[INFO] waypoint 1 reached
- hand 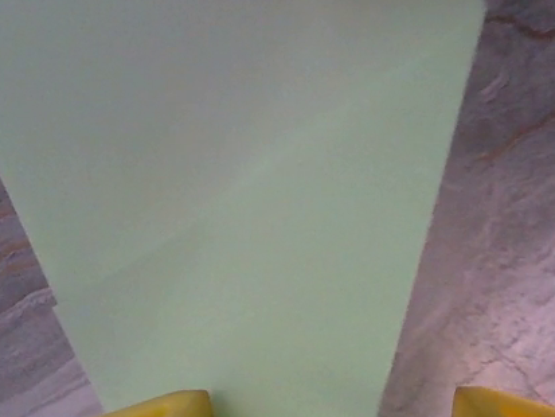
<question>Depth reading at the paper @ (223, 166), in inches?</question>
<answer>about 4.3 inches</answer>
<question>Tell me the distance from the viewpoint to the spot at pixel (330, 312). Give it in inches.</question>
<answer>about 4.1 inches</answer>
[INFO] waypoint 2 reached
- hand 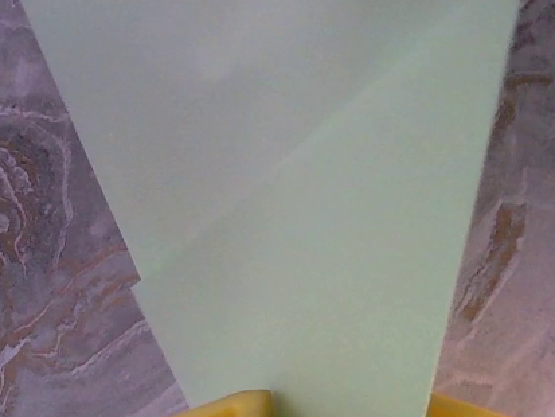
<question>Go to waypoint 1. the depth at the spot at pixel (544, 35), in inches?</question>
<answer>about 4.1 inches</answer>
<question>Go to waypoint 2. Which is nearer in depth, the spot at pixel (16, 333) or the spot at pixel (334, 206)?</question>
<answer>the spot at pixel (334, 206)</answer>
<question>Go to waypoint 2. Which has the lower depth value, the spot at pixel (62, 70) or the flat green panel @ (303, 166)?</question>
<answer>the flat green panel @ (303, 166)</answer>
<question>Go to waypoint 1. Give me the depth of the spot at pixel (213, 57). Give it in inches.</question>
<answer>about 4.4 inches</answer>
